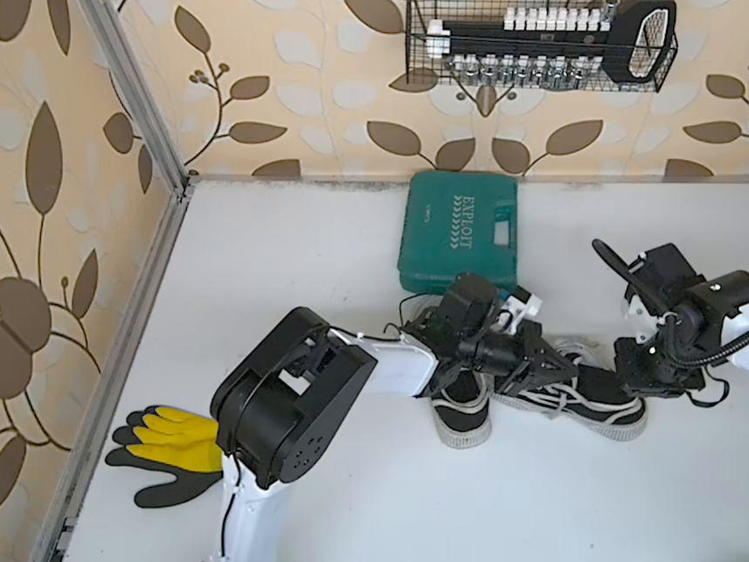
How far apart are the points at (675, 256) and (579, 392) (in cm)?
24.7
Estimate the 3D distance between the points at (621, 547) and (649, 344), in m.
0.287
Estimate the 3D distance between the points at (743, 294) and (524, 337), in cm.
28.8
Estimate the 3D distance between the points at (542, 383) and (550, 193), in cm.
47.0
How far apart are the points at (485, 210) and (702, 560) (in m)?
0.606
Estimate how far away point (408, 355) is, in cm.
68.4
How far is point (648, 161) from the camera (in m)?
1.237
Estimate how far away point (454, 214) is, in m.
1.108
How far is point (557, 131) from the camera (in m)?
1.182
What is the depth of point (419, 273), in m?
1.028
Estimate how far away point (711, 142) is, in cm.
119.8
